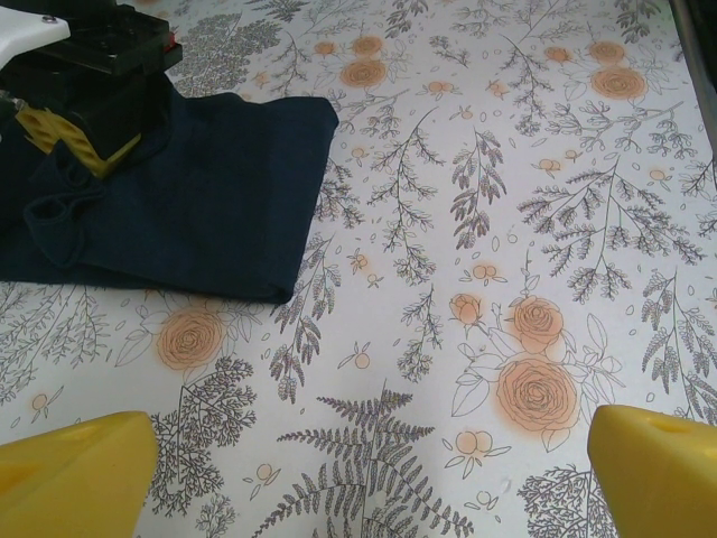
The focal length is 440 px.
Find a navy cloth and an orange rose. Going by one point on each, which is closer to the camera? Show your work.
Navy cloth: at (205, 212), depth ≈ 27.1 cm
Orange rose: at (536, 389), depth ≈ 21.9 cm
Comparison: 21.9 < 27.1
Closer to the camera: orange rose
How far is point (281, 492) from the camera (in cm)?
20.7
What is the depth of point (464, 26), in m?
0.39
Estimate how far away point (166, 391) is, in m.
0.24
